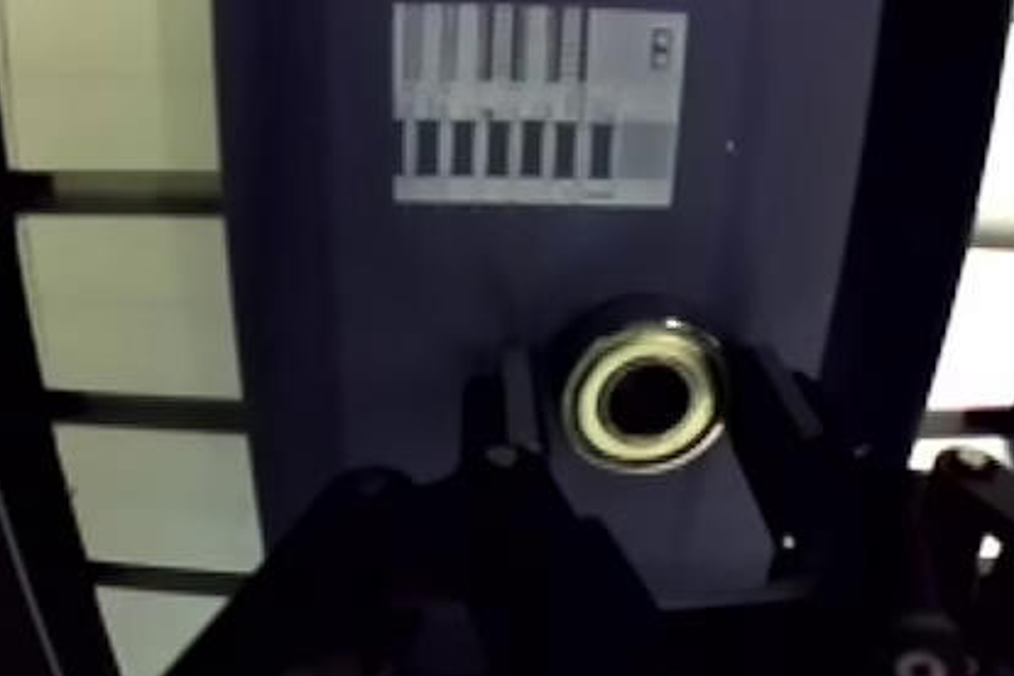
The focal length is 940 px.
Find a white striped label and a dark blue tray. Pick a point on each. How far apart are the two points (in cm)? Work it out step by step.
White striped label: pixel (540, 104), depth ≈ 15.9 cm
Dark blue tray: pixel (326, 192), depth ≈ 16.4 cm
Offset in the image plane ≈ 4.0 cm
Depth offset = 16.4 − 15.9 = 0.5 cm
Straight-line distance = √(offset in the image plane² + depth offset²) = √(4.0² + 0.5²) = 4.0 cm
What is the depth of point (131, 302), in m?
0.180
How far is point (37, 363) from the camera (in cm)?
18.5
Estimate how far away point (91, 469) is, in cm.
19.8
